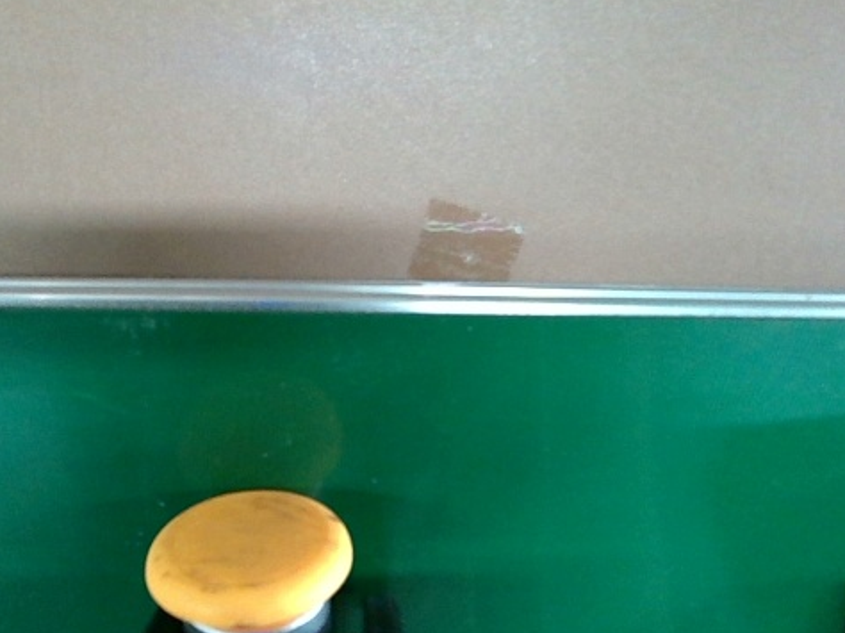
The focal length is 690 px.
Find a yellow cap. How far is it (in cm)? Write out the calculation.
Pixel: (246, 560)
Endpoints: (145, 561), (352, 561)
Span in pixels = 352 − 145 = 207 px
Real span ≈ 4.0 cm
Depth = focal length × real span / span in pixels = 690 × 4.0 / 207 = 13.3 cm
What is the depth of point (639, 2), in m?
0.180
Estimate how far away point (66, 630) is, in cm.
16.4
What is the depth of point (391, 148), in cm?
19.0
